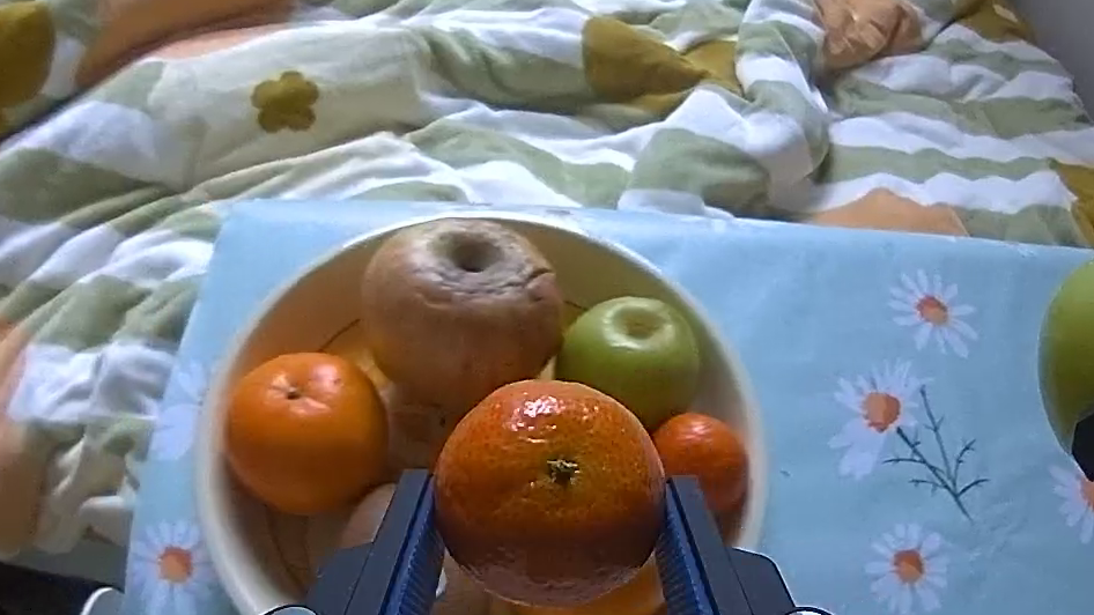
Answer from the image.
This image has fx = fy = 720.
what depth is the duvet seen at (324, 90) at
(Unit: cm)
62.6 centimeters.
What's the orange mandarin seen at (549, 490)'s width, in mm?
34 millimeters.
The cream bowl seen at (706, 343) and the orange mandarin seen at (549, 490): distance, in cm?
17.7 centimeters.
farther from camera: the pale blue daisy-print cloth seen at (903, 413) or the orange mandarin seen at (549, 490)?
The pale blue daisy-print cloth.
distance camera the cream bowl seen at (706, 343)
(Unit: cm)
26.4 centimeters.
